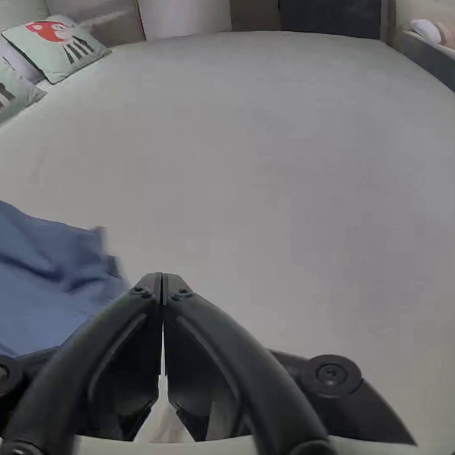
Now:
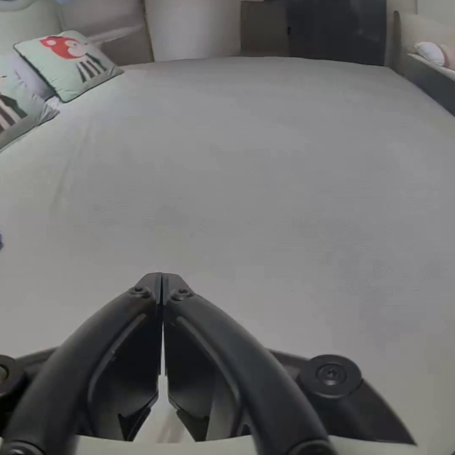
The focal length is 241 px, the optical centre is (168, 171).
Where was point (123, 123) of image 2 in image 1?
[107, 97]
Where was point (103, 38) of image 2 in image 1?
[94, 22]
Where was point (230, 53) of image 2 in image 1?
[221, 29]
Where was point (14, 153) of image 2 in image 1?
[3, 134]
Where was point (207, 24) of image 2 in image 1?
[198, 3]
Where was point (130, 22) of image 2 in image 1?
[121, 5]
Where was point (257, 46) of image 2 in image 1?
[247, 23]
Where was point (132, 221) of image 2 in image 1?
[107, 182]
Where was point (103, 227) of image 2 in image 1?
[80, 191]
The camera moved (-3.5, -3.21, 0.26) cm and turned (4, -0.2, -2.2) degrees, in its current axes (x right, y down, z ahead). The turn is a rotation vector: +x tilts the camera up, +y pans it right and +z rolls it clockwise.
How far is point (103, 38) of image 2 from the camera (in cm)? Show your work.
In image 1: (94, 22)
Lens distortion: too large to triangulate
Depth by eye ≈ 186.3 cm
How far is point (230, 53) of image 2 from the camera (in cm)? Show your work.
In image 1: (221, 29)
Lens distortion: too large to triangulate
Depth by eye ≈ 248.6 cm
